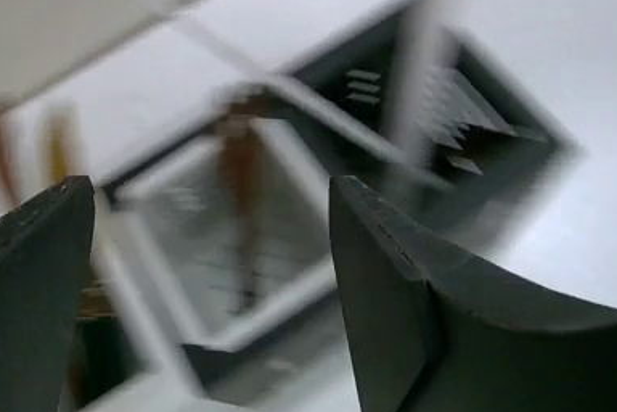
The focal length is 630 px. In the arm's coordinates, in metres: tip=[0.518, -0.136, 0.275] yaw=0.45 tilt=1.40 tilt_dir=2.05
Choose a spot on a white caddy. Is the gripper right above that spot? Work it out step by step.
White caddy: pixel (267, 308)
Going straight down, the gripper lands at: (272, 306)
Error right in the picture ≈ -0.002 m
Error up in the picture ≈ 0.000 m
Picture right, in the arm's axes = (cos(yaw), sin(yaw)) = (cos(0.45), sin(0.45)) = (0.900, 0.435)
Picture up, in the arm's axes = (-sin(yaw), cos(yaw)) = (-0.435, 0.900)
Move = error right × picture right + error up × picture up = -0.002 × (0.900, 0.435) + 0.000 × (-0.435, 0.900) = (-0.002, -0.001) m
Goal = tip + move = (0.518, -0.136) + (-0.002, -0.001) = (0.516, -0.137) m
Length of the move = √((-0.002)² + (-0.001)²) = 0.002 m
Lined up (within 0.02 m)? 0.002 < 0.02, so yes
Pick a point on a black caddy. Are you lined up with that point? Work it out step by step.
Black caddy: pixel (500, 147)
Going straight down, the gripper lands at: (272, 306)
Error right in the picture ≈ 0.102 m
Error up in the picture ≈ 0.064 m
Picture right, in the arm's axes = (cos(yaw), sin(yaw)) = (cos(0.45), sin(0.45)) = (0.900, 0.435)
Picture up, in the arm's axes = (-sin(yaw), cos(yaw)) = (-0.435, 0.900)
Move = error right × picture right + error up × picture up = 0.102 × (0.900, 0.435) + 0.064 × (-0.435, 0.900) = (0.064, 0.102) m
Goal = tip + move = (0.518, -0.136) + (0.064, 0.102) = (0.582, -0.034) m
Length of the move = √(0.064² + 0.102²) = 0.120 m
Lined up (within 0.02 m)? 0.120 ≥ 0.02, so no
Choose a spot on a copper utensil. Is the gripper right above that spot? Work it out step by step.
Copper utensil: pixel (240, 192)
Going straight down, the gripper lands at: (272, 306)
Error right in the picture ≈ -0.015 m
Error up in the picture ≈ 0.056 m
Picture right, in the arm's axes = (cos(yaw), sin(yaw)) = (cos(0.45), sin(0.45)) = (0.900, 0.435)
Picture up, in the arm's axes = (-sin(yaw), cos(yaw)) = (-0.435, 0.900)
Move = error right × picture right + error up × picture up = -0.015 × (0.900, 0.435) + 0.056 × (-0.435, 0.900) = (-0.038, 0.044) m
Goal = tip + move = (0.518, -0.136) + (-0.038, 0.044) = (0.480, -0.092) m
Length of the move = √((-0.038)² + 0.044²) = 0.058 m
Lined up (within 0.02 m)? 0.058 ≥ 0.02, so no
